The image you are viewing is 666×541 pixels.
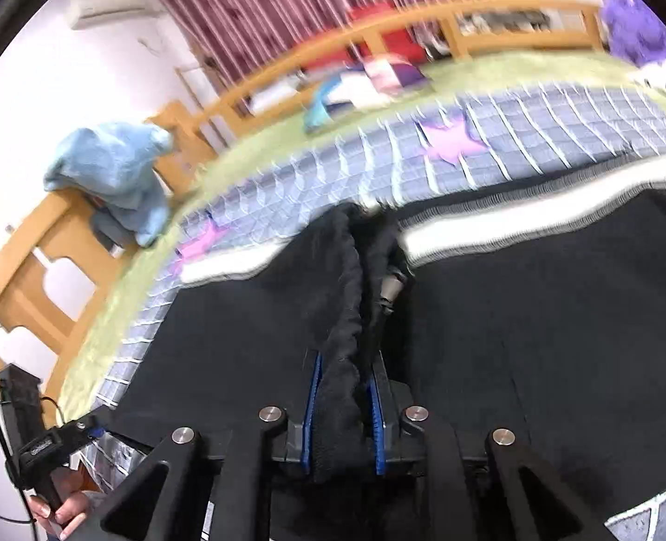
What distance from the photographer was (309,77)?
166.6 cm

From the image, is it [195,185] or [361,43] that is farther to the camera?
[361,43]

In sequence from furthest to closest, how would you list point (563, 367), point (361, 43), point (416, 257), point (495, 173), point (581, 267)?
point (361, 43), point (495, 173), point (416, 257), point (581, 267), point (563, 367)

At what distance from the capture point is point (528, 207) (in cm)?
19.0

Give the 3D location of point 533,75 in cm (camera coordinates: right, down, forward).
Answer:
(50.8, -51.9, 47.3)

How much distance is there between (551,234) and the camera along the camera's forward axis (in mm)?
165

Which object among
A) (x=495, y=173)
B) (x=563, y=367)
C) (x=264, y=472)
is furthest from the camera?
(x=495, y=173)

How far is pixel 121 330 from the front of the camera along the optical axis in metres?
0.46

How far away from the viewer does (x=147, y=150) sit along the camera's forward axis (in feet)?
2.21

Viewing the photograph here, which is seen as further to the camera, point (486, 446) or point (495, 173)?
point (495, 173)

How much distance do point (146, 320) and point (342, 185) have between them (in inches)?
15.48

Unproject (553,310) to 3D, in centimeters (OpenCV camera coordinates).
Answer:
(13.1, 2.2, 13.3)

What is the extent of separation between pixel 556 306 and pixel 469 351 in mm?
63

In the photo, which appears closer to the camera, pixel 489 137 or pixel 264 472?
pixel 264 472

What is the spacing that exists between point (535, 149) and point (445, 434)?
0.35m

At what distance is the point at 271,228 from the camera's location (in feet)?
1.30

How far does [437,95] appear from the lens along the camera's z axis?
0.55 metres

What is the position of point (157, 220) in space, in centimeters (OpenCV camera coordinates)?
(-54.2, -16.1, 75.6)

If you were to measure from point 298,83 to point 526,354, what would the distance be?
2136 millimetres

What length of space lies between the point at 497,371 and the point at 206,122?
4.374 ft

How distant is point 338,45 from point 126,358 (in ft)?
3.54

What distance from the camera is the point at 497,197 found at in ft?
0.69

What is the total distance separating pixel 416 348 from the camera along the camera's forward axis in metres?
0.17
